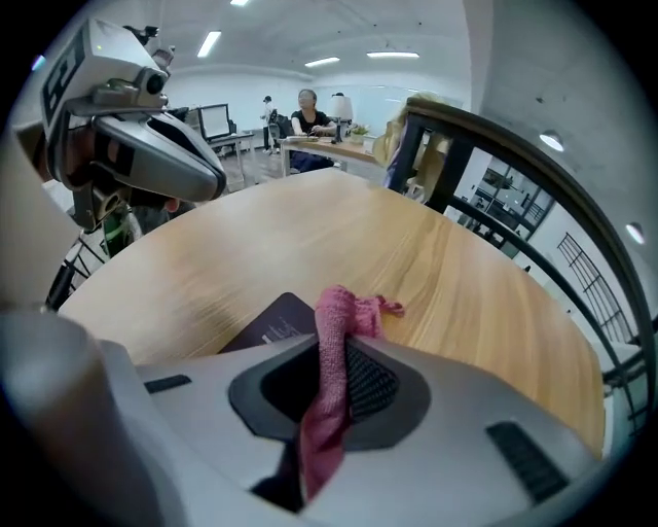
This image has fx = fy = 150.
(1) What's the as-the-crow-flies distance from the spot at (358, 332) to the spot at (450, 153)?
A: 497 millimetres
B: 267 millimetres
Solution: A
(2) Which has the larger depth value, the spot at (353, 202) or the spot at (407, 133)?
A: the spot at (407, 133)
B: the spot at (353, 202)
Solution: A
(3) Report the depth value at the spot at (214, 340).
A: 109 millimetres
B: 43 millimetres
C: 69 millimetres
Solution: A
